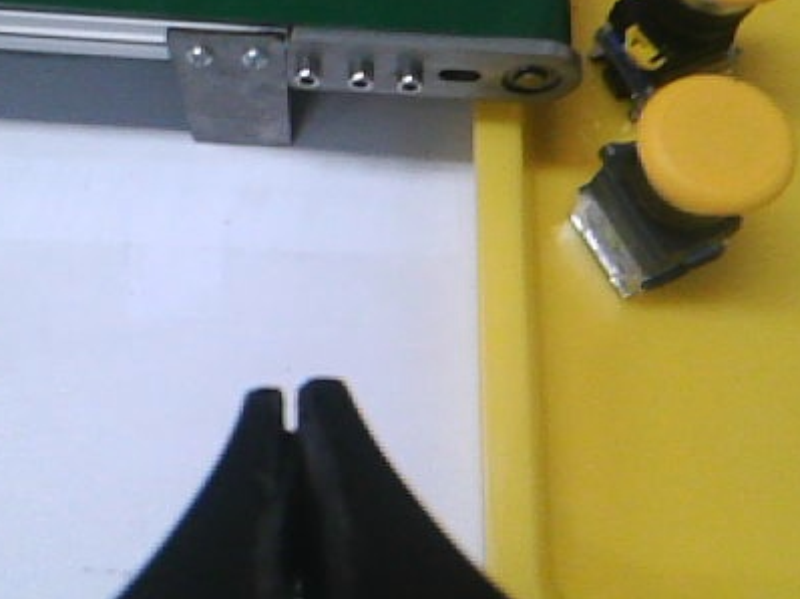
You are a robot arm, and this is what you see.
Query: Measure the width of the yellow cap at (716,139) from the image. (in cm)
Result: 3.6
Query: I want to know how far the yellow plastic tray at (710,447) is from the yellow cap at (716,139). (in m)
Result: 0.100
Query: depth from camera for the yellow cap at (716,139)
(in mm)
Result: 244
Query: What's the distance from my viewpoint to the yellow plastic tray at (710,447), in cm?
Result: 29.0
